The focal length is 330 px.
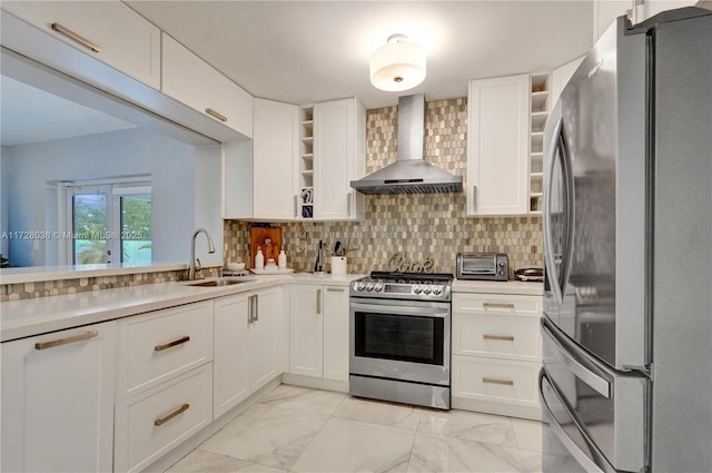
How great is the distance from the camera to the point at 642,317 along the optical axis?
29.6 inches

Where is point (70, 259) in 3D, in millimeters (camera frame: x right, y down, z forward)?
(-3507, 287, 4023)

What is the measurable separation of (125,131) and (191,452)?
3738 millimetres

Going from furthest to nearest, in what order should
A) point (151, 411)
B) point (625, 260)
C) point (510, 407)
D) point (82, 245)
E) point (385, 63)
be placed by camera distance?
point (82, 245), point (510, 407), point (385, 63), point (151, 411), point (625, 260)

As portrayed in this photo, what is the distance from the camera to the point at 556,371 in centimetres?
114

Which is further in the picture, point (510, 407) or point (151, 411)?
point (510, 407)

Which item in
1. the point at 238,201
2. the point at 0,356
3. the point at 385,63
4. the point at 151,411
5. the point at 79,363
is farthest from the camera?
the point at 238,201

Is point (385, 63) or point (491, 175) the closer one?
point (385, 63)

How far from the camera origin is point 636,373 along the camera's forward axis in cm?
77

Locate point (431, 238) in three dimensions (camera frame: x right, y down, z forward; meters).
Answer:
(0.68, 0.02, 2.98)

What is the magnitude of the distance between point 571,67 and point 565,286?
6.64 ft

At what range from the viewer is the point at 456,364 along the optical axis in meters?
2.33

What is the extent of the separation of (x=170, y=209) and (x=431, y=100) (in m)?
3.03

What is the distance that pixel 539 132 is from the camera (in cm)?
250

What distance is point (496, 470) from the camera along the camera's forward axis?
171 cm

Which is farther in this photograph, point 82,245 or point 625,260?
point 82,245

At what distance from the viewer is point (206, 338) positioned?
1931mm

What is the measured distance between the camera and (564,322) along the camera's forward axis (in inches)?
42.2

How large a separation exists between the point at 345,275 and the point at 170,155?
248 cm

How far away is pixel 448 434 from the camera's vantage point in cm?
204

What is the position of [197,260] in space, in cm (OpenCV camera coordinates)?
(-127, 20, 262)

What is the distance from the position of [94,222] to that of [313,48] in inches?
143

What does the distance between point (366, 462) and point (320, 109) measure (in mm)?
2701
